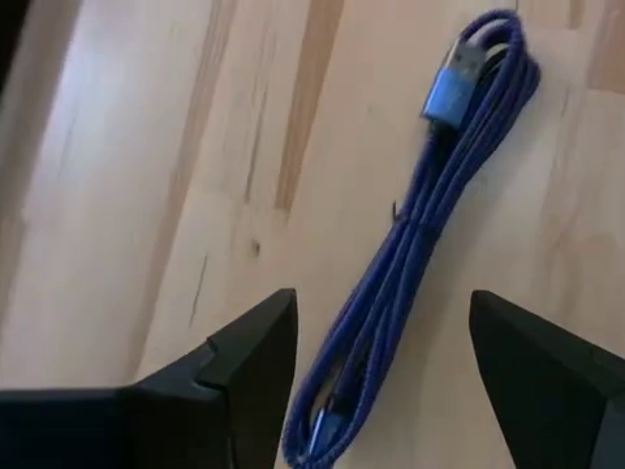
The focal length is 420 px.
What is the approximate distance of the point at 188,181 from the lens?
0.183m

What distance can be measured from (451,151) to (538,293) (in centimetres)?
6.1

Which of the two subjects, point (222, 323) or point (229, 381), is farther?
point (222, 323)

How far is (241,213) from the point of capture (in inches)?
6.93

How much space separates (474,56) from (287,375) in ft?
0.400

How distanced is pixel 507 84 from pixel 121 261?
167 mm

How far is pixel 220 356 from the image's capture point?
71 mm

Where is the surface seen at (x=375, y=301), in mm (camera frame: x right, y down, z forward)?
(22, 23, 144)

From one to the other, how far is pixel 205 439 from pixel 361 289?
3.81 inches

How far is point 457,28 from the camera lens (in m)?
0.160

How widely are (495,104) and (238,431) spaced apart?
0.131 meters

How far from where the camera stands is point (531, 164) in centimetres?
15.0

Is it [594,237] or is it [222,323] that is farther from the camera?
[222,323]

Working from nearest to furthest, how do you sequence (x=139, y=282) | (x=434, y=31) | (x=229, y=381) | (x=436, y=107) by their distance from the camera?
(x=229, y=381) < (x=436, y=107) < (x=434, y=31) < (x=139, y=282)

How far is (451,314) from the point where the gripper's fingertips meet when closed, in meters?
0.054

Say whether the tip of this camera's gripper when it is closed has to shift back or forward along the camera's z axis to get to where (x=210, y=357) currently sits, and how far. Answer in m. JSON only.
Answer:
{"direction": "back", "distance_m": 0.037}

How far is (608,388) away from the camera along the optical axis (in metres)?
0.056

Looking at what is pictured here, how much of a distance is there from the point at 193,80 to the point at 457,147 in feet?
0.379

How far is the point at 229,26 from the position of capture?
184 millimetres

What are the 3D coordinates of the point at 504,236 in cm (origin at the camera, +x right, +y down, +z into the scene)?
(7.1, 0.1, 15.0)

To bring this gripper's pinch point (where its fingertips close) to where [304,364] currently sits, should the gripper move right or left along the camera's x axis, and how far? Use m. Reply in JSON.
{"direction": "left", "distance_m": 0.025}

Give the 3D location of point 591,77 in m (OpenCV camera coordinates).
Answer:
(0.104, -0.059, 0.147)

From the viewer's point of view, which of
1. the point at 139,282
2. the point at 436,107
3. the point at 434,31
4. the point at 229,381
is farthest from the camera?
the point at 139,282

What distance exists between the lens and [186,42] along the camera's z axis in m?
0.189

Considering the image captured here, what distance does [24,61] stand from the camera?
8.18 inches

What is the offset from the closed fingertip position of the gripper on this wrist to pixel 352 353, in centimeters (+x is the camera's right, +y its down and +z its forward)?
(-0.8, 2.1, 3.8)

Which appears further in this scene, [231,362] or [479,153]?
[479,153]
